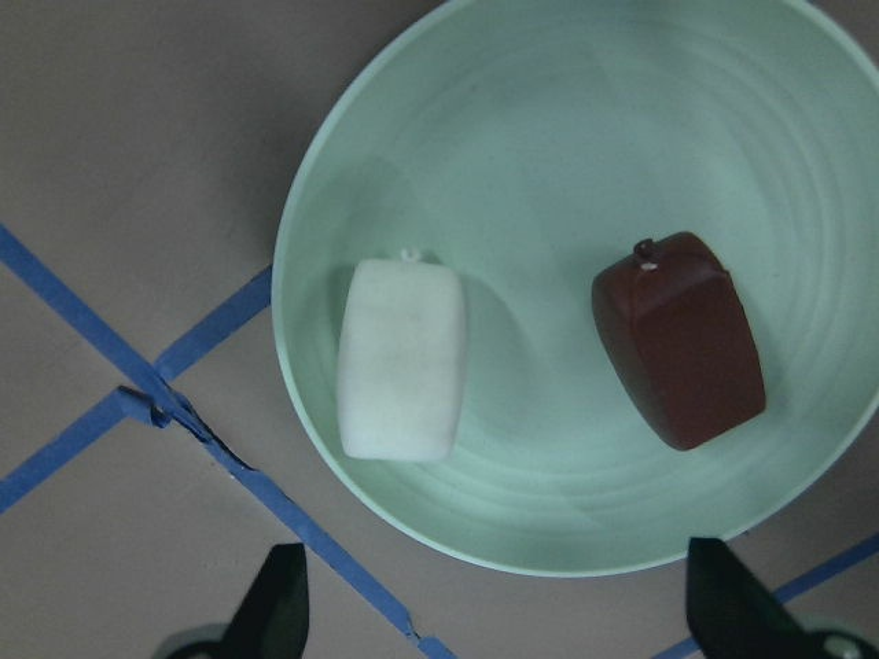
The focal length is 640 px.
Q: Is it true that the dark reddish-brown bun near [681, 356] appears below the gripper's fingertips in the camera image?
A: no
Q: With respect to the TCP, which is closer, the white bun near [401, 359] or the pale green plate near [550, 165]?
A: white bun
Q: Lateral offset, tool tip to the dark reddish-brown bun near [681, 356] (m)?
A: right by 0.054
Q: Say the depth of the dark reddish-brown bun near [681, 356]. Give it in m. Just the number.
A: 0.177
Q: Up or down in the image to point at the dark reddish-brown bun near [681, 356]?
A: up
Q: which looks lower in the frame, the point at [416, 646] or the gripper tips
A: the point at [416, 646]
